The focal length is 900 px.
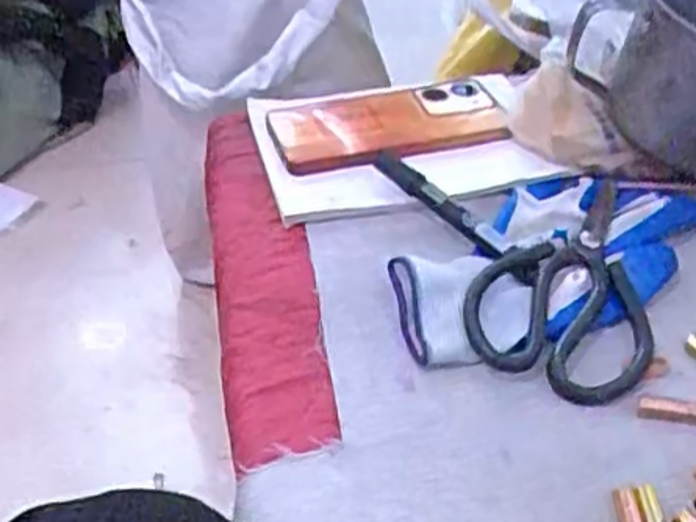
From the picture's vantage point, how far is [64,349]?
3.880 ft

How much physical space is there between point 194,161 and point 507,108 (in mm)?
567

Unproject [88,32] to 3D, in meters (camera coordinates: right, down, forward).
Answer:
(-0.339, -0.300, 1.190)

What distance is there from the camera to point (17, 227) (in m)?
1.216

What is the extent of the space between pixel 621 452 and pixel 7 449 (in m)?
0.864

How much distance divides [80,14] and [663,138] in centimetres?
84.1

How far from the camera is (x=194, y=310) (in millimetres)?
1119

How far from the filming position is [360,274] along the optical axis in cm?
50.8

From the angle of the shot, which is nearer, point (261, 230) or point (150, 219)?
point (261, 230)

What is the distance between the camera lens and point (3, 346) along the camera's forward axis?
46.04 inches

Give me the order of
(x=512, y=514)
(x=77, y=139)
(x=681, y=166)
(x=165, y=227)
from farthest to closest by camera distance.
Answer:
(x=77, y=139), (x=165, y=227), (x=681, y=166), (x=512, y=514)

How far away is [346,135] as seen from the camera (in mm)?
595

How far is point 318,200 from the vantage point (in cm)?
55.8

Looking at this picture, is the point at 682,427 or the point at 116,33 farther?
the point at 116,33

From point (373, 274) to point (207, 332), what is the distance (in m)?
0.623

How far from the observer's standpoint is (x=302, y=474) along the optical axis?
1.361 ft

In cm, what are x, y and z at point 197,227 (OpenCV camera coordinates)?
(-18.0, -4.0, 108.6)

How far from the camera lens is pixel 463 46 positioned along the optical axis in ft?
3.735

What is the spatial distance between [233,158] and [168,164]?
1.868 feet

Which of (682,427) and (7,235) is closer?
(682,427)

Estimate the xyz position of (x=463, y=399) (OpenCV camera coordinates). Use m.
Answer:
(0.057, 0.069, 0.447)

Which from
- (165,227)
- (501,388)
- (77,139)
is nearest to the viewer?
(501,388)

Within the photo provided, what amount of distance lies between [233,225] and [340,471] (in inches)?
7.48
